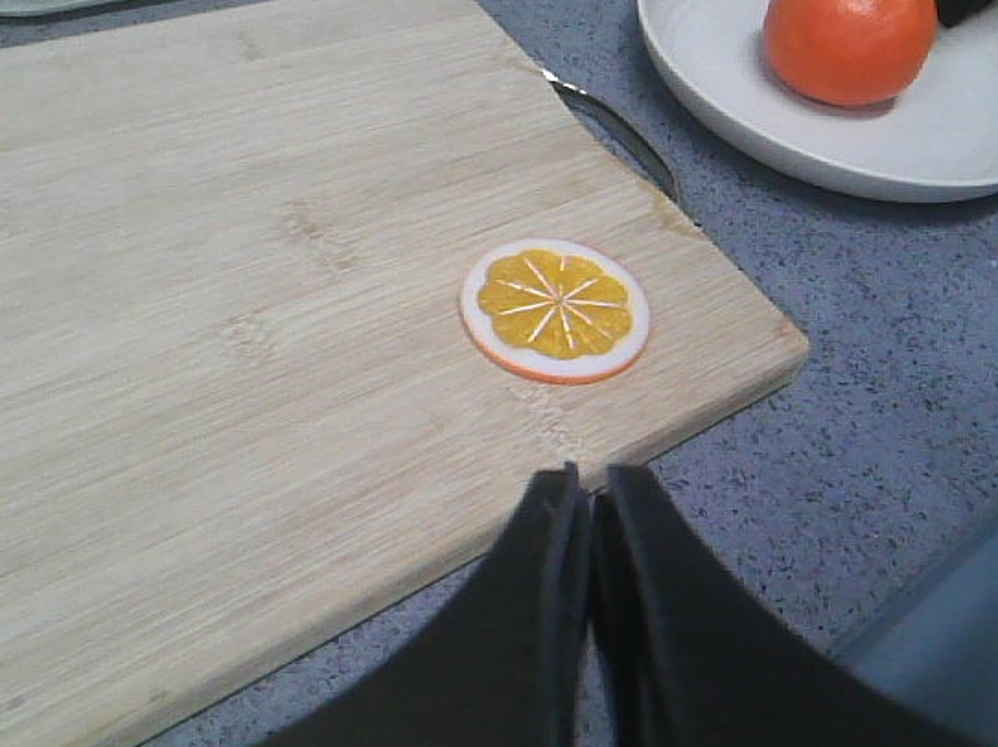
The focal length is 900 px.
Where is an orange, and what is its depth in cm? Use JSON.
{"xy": [849, 35], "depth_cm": 36.6}
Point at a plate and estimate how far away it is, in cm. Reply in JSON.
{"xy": [991, 111], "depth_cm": 41.9}
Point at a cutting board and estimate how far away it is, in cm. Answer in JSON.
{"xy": [260, 431], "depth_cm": 23.6}
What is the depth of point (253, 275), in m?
0.27
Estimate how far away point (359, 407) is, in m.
0.24
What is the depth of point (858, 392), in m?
0.30
